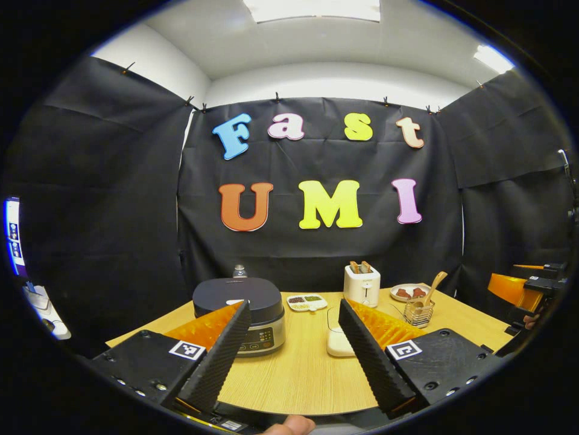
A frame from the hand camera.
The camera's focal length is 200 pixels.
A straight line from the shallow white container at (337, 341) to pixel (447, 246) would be 85.7 centimetres long.
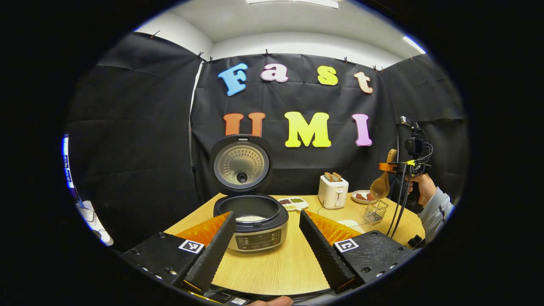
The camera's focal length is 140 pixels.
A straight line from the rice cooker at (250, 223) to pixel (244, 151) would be 25.6 centimetres long.
